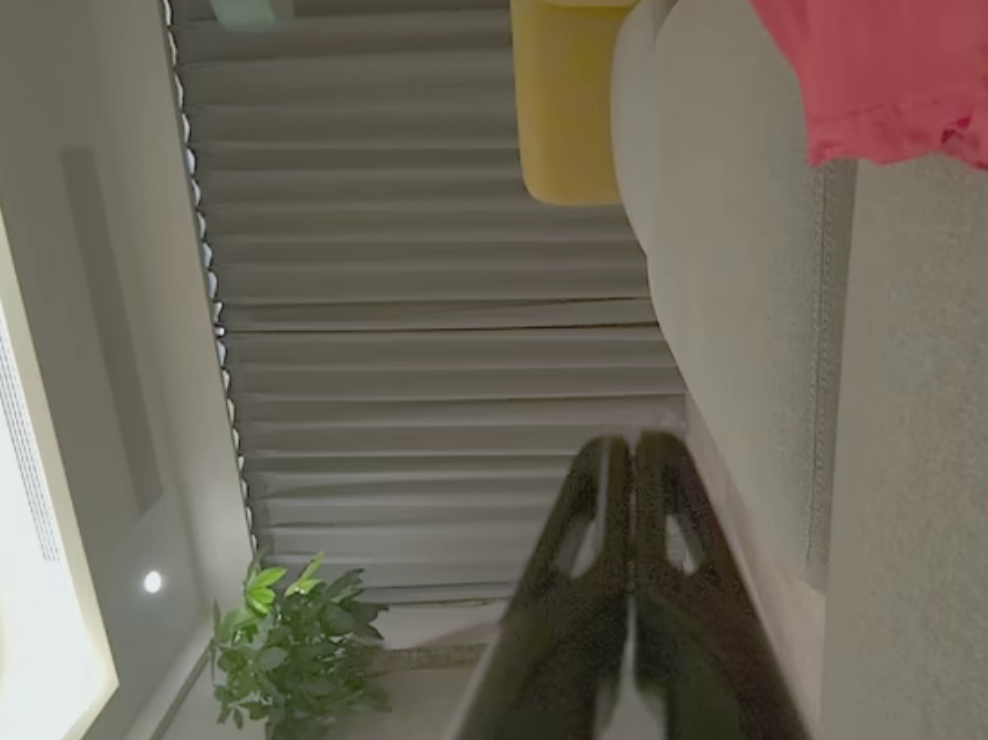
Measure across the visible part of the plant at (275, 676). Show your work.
Physical size ≈ 76.6 cm
Opposite edges: (220, 720), (369, 603)
Apparent size = sqrt((369 - 220)^2 + (720 - 603)^2) = 189 px
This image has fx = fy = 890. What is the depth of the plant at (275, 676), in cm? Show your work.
Depth = focal length * physical size / apparent size = 890 * 76.6 / 189 = 360.7 cm
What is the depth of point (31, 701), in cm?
306.0
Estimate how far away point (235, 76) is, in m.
3.390
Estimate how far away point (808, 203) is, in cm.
57.3
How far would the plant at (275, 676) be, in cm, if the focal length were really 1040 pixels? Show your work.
Depth = focal length * physical size / apparent size = 1040 * 76.6 / 189 = 421.5 cm
